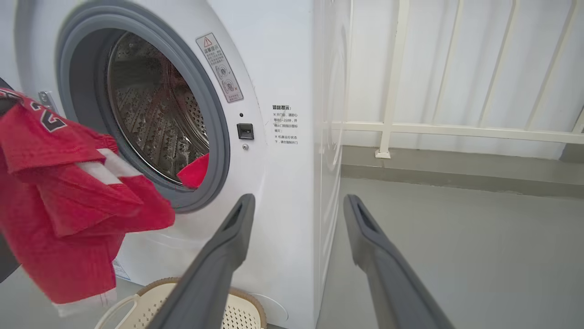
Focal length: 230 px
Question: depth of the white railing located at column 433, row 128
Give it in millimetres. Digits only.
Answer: 912

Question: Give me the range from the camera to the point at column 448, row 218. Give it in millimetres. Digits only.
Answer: 742

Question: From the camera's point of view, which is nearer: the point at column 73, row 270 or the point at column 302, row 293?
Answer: point at column 73, row 270

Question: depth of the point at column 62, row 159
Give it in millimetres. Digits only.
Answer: 190

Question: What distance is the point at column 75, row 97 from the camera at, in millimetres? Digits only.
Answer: 365

